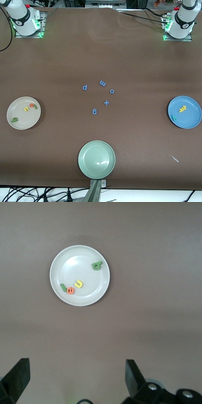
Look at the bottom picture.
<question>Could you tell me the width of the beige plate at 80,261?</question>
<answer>20.1 cm.</answer>
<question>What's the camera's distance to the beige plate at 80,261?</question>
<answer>54.5 cm.</answer>
